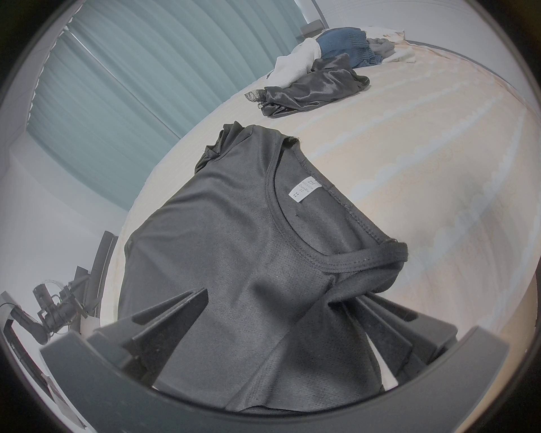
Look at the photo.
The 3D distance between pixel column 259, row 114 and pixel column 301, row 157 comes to 0.261 m.
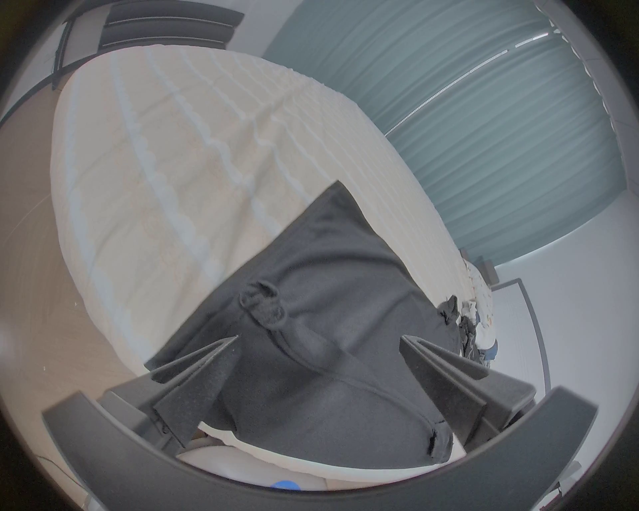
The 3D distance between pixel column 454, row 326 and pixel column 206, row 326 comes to 0.613 m.
